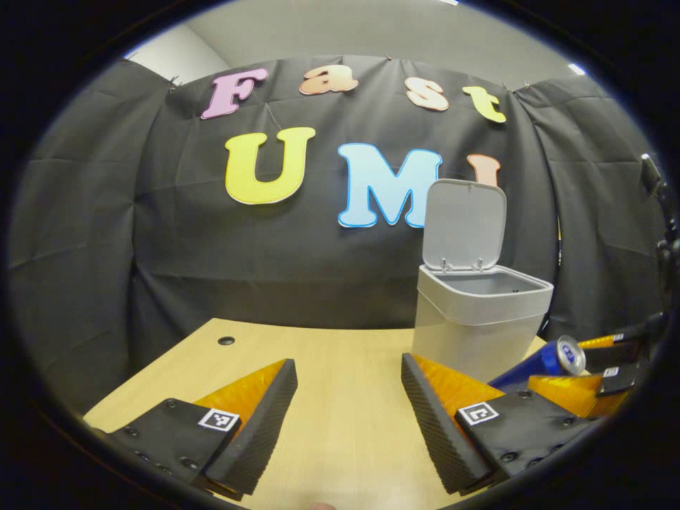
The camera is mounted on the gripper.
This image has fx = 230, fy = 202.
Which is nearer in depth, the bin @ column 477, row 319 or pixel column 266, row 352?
Should be the bin @ column 477, row 319.
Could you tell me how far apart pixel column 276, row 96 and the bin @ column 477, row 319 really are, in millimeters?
About 1062 mm.
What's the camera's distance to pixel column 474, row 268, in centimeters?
Roughly 46.1 cm from the viewpoint.
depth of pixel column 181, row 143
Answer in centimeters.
Pixel column 181, row 143 sits about 71.4 cm away.
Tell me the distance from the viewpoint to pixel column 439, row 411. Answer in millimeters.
69 mm from the camera.
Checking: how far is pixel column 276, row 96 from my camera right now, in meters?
Close to 0.696 m.
